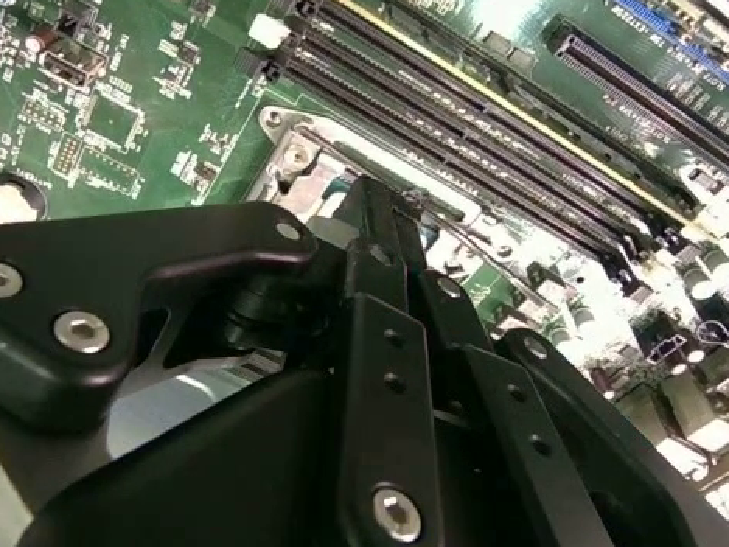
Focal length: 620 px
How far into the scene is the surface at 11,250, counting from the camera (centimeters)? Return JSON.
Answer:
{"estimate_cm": 7.4}
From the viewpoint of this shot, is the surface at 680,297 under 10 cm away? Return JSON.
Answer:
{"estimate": false}
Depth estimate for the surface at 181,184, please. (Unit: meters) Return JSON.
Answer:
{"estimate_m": 0.211}
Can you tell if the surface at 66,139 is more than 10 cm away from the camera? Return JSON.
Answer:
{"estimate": true}
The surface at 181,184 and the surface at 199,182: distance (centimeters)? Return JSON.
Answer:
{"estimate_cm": 0.7}
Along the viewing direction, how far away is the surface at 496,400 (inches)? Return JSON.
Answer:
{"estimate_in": 3.6}
